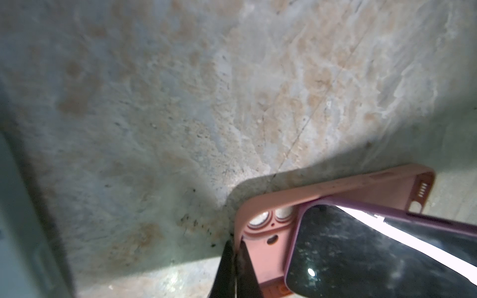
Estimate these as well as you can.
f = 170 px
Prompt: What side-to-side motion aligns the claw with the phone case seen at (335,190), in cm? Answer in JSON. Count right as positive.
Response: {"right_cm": 5.7}

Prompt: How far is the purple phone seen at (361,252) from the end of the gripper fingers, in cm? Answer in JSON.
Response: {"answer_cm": 6.9}

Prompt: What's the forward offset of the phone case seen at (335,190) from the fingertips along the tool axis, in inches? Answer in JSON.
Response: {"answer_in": 0.5}

